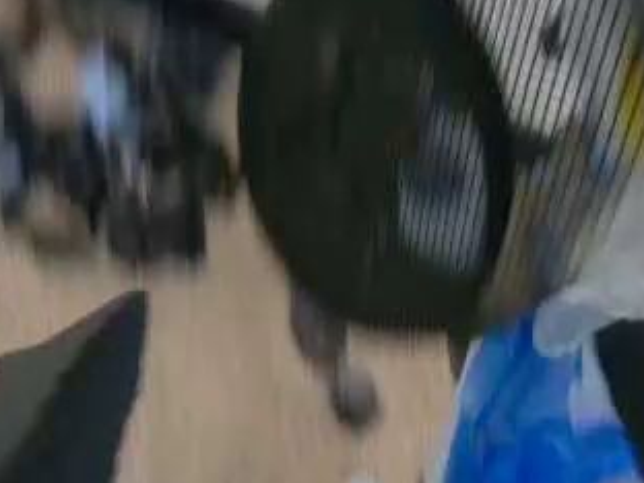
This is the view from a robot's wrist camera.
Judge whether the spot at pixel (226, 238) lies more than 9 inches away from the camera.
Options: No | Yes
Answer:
Yes
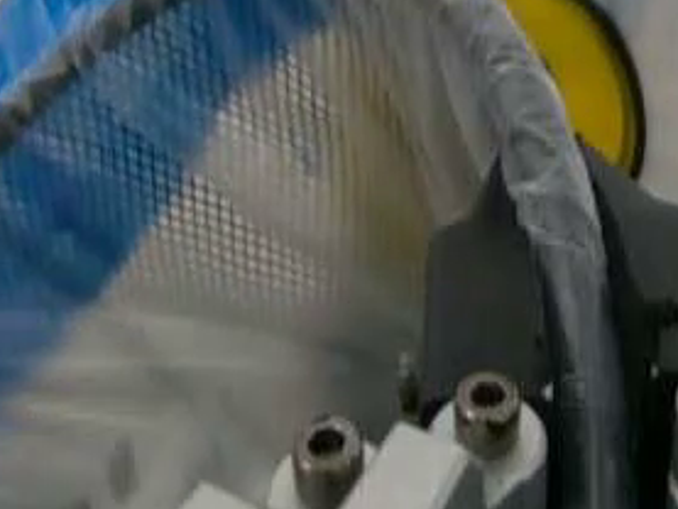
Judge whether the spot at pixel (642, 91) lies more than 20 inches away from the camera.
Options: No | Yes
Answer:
No
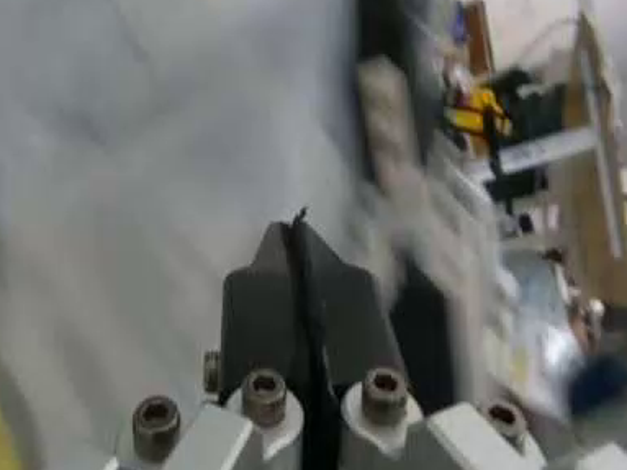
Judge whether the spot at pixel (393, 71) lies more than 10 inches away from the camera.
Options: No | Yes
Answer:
No
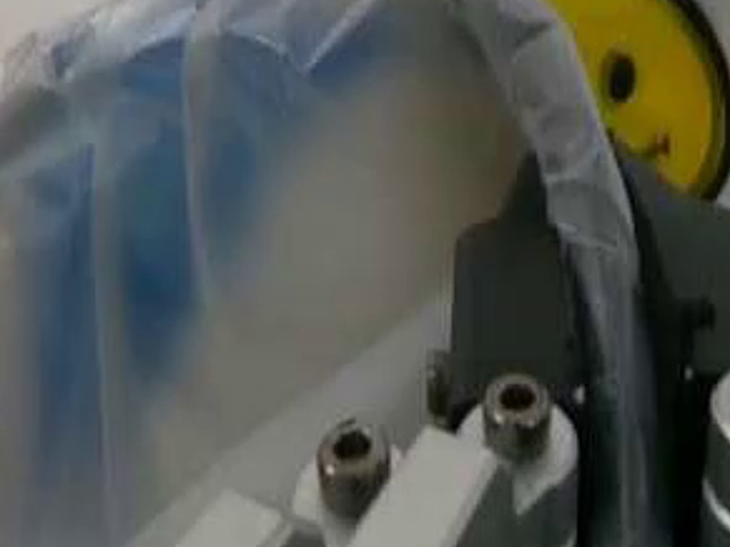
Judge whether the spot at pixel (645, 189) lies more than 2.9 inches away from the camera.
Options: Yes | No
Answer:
Yes
